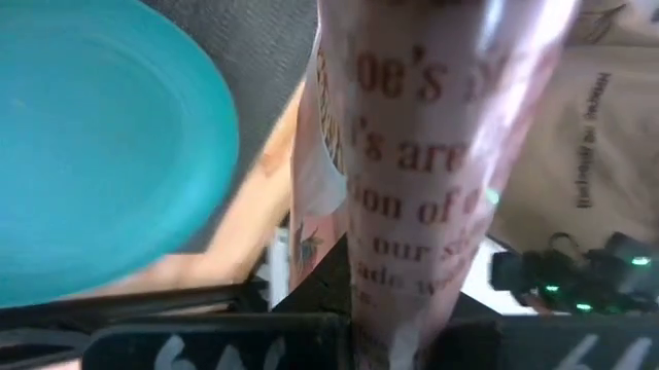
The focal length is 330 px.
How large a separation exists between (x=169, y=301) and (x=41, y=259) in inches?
6.34

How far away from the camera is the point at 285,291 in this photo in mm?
481

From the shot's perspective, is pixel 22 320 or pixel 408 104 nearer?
pixel 408 104

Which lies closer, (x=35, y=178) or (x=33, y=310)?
(x=35, y=178)

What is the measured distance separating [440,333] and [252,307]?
475 millimetres

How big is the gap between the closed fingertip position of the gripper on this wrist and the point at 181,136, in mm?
244

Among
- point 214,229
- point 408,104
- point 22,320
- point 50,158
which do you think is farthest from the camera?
point 214,229

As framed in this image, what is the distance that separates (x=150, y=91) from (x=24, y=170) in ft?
0.34

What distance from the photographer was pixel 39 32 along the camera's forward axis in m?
0.20

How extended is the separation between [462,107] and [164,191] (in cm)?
32.3

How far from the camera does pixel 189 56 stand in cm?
24.5

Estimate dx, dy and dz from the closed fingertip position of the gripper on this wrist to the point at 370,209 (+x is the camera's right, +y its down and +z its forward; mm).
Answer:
(-4, -16, -59)

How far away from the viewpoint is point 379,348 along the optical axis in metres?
0.06

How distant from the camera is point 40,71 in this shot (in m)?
0.21

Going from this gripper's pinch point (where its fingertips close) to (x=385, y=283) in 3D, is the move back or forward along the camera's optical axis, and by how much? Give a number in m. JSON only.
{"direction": "back", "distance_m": 0.055}

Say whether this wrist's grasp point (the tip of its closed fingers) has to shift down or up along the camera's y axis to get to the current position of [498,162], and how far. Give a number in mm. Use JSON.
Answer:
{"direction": "up", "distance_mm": 23}

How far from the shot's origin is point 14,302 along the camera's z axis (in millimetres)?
256

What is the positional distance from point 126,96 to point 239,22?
111 millimetres

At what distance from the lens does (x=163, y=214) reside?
0.32m

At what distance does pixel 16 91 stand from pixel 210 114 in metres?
0.12

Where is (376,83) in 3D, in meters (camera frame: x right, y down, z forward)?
(0.006, -0.013, 0.042)

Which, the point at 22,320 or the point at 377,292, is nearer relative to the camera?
the point at 377,292

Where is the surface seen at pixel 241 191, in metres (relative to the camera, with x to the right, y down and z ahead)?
(-0.109, 0.004, 0.398)

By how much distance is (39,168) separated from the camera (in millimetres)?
243

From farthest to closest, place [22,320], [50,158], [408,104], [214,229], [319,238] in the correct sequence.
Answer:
[214,229] → [22,320] → [50,158] → [319,238] → [408,104]

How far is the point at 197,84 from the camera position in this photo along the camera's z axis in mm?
266

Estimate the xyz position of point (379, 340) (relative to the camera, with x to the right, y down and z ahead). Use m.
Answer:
(0.009, 0.028, 0.060)
